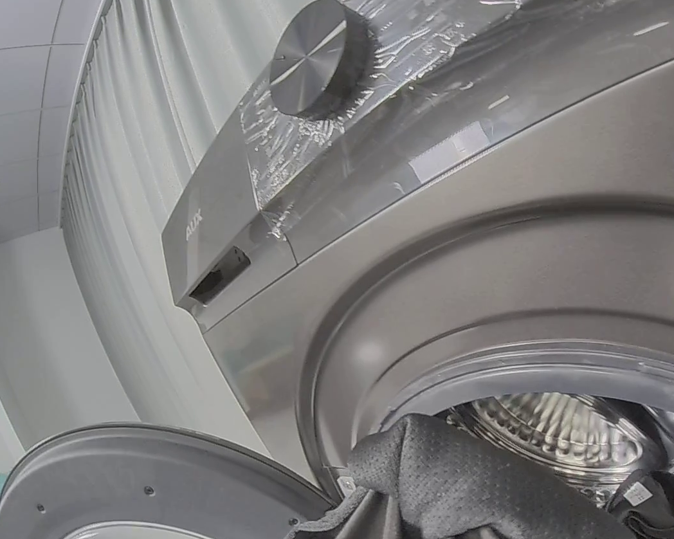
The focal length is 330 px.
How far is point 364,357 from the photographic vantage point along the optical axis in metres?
0.220

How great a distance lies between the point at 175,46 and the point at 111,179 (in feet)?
3.751

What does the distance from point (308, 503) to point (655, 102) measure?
0.364 meters

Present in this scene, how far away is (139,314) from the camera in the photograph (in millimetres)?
2138

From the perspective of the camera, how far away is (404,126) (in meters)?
0.142

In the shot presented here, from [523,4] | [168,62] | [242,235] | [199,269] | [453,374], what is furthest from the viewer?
[168,62]

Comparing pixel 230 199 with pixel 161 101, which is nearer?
pixel 230 199

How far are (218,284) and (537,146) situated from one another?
27.1cm

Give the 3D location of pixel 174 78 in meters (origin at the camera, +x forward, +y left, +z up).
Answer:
(1.206, 0.660, 0.748)

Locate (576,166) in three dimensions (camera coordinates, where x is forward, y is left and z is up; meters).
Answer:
(0.101, -0.086, 0.041)

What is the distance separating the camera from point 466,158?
12.8cm

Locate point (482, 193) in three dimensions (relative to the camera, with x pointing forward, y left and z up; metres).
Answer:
(0.129, -0.059, 0.032)

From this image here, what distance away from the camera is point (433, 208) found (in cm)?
14.4

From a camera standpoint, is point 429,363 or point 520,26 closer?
point 520,26

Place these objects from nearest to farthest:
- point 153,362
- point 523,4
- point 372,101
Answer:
point 523,4, point 372,101, point 153,362

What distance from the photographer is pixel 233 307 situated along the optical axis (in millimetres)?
294

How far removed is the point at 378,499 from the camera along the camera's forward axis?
0.070 m

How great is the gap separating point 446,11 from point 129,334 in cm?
291.8

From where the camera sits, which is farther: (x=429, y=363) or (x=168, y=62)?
(x=168, y=62)

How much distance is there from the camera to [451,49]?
0.373 feet

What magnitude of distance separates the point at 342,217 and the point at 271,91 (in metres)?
0.079

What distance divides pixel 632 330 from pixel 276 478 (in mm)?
300

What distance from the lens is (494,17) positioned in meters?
0.099
